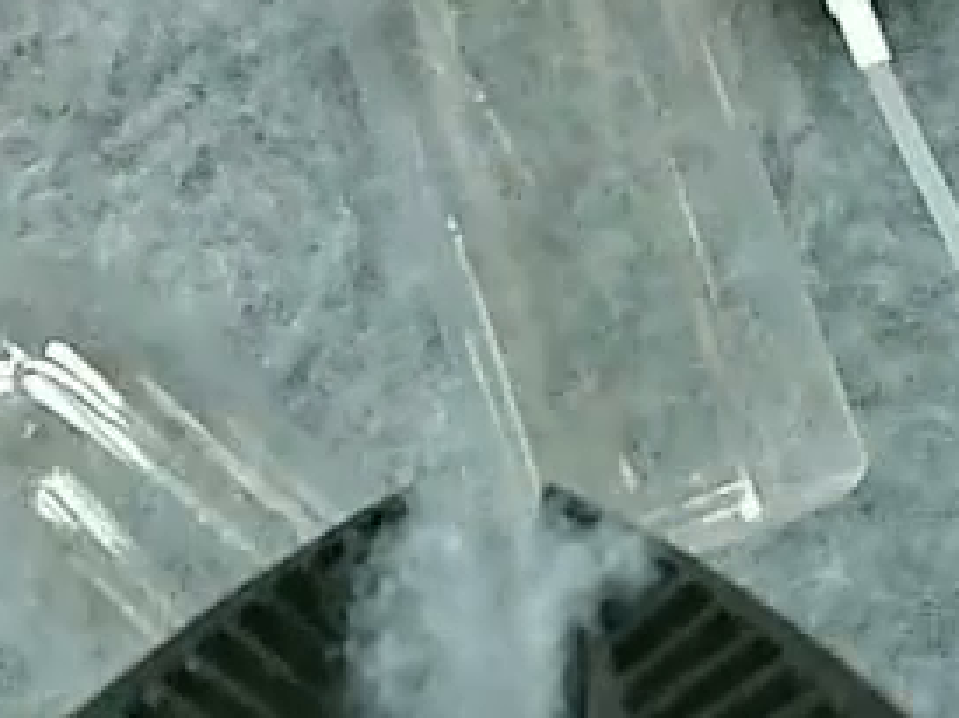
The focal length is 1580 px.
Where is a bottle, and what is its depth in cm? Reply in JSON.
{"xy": [628, 306], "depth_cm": 20.8}
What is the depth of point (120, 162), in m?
0.218
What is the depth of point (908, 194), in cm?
20.2
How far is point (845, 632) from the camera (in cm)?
20.3
